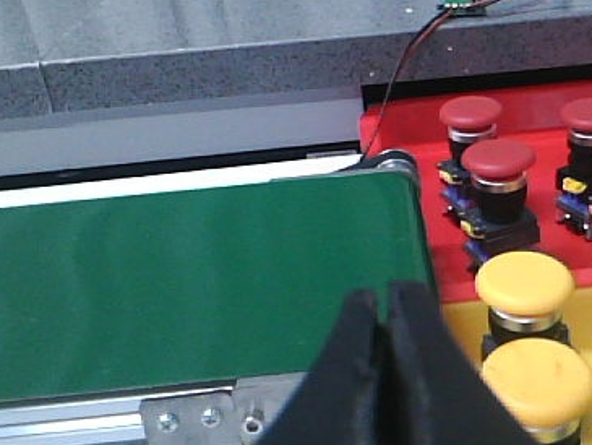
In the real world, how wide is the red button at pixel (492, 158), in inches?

I'd put it at 1.4 inches.

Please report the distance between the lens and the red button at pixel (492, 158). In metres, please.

Looks like 0.411 metres.

